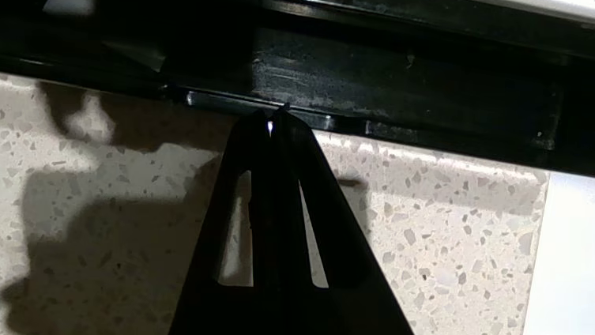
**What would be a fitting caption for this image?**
Black gripper reaching a glossy dark edge

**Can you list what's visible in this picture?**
A black gripper, a glossy black ledge or panel, a pale surface with shadows on it, and a plain white area at the right.

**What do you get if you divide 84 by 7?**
Dividing 84 by 7 gives 12.

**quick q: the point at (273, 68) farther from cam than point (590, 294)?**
No

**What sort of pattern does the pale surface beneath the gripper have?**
Speckled, with grey and tan chips

